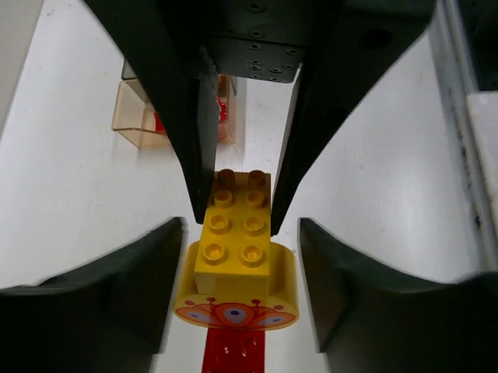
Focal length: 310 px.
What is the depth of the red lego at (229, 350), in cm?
15.8
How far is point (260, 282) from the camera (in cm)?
12.8
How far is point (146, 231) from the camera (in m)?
0.42
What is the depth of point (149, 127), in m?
0.47
